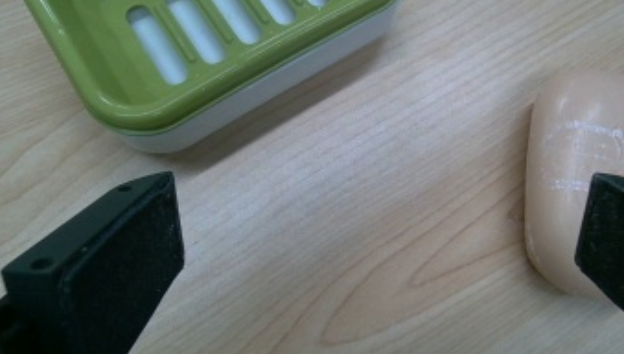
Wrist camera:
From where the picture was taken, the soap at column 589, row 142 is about 14.1 centimeters away.
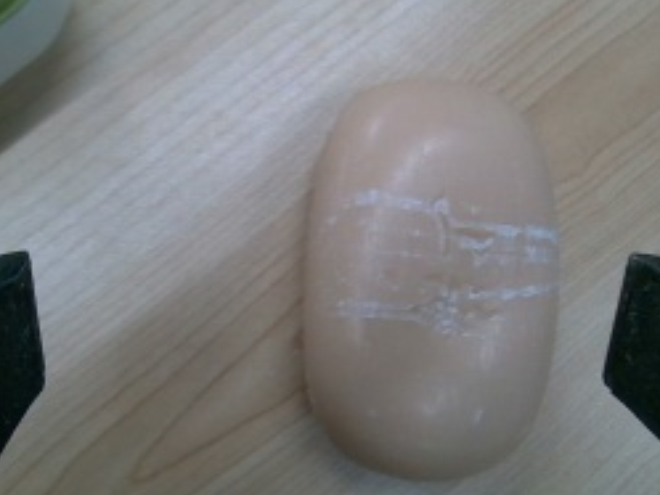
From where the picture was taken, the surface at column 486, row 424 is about 12.6 centimeters away.
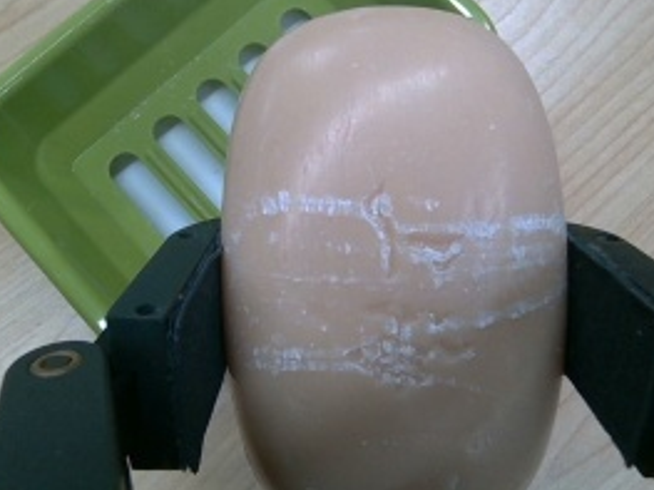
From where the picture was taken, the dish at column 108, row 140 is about 16.6 centimeters away.
